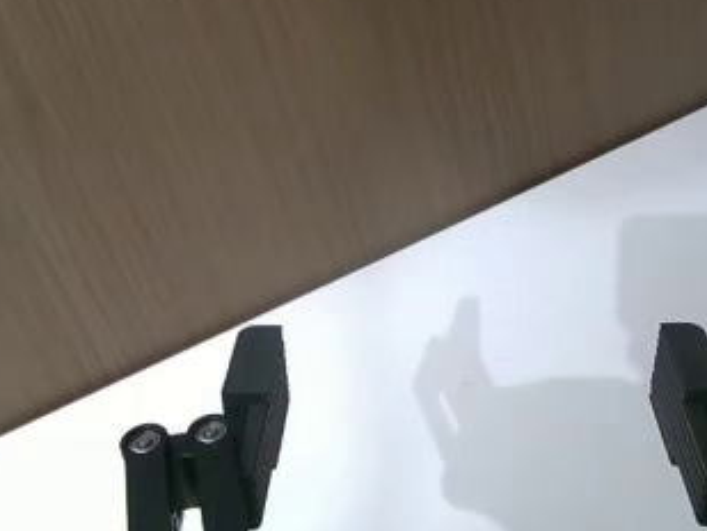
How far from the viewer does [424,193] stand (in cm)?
41.7

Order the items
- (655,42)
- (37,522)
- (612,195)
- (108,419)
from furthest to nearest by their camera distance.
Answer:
(655,42) → (612,195) → (108,419) → (37,522)

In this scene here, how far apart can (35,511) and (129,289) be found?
0.09m

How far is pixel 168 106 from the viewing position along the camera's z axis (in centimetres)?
35.2

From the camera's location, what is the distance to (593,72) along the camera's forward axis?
0.42 meters

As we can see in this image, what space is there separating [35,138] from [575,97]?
0.797ft

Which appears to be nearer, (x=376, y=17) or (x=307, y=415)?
(x=307, y=415)

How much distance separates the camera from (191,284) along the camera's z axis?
39.4 cm

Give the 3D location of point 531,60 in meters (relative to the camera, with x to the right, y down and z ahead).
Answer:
(0.083, -0.095, 0.405)

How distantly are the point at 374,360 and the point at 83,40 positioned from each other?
0.16 meters

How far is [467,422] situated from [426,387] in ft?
0.08

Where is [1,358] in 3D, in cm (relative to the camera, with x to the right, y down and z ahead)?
(-13.9, 3.6, 37.6)

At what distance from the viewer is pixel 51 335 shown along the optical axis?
0.38 meters

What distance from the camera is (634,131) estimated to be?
45.0cm

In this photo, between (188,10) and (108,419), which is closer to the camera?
(188,10)

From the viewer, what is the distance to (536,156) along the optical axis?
0.43m

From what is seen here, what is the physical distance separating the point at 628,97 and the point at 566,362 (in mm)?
176

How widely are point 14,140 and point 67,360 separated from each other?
99 millimetres

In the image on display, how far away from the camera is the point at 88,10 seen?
1.060ft

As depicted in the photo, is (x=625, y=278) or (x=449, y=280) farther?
(x=449, y=280)

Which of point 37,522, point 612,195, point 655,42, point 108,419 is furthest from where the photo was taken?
point 655,42

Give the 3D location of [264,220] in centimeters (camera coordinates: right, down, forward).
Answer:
(-3.8, -2.0, 39.2)

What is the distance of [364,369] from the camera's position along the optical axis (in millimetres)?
350
